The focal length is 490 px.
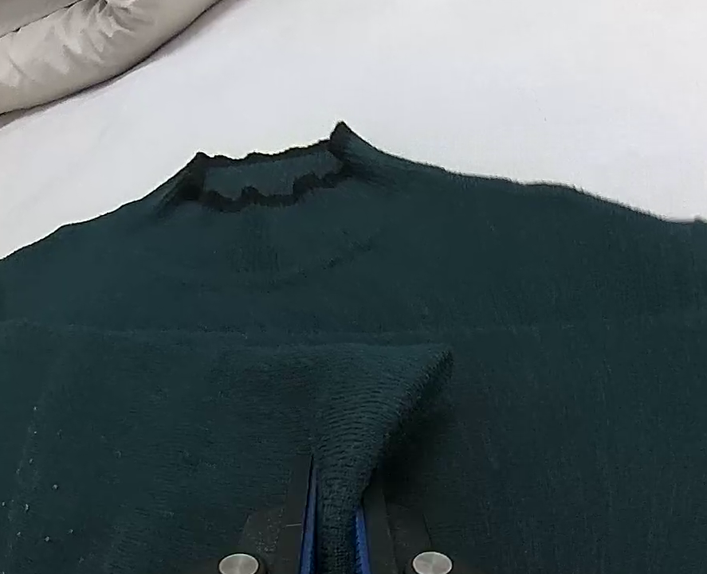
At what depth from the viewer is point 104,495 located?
136 millimetres

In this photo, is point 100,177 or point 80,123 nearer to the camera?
point 100,177

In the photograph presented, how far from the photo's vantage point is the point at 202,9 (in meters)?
0.562

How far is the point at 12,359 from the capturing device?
0.611ft

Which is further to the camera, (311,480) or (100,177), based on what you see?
(100,177)

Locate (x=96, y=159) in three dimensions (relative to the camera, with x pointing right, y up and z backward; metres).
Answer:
(-0.197, 0.106, -0.338)

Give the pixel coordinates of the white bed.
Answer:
[586,33]

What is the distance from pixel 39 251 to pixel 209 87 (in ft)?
0.627

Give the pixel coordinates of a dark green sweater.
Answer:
(546, 343)

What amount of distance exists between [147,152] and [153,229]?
11.5 centimetres

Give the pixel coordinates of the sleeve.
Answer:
[347, 391]

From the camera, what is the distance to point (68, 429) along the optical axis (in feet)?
0.502

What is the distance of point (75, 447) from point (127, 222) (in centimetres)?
12.8

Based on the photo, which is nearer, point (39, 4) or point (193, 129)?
point (193, 129)

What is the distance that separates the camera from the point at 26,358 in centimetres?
18.3

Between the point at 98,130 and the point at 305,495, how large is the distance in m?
0.410

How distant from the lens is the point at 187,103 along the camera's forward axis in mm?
352

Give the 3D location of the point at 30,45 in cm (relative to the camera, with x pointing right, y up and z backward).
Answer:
(-43.6, 35.9, -51.6)

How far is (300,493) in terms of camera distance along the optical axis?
0.329 ft

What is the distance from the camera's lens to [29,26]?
524 millimetres
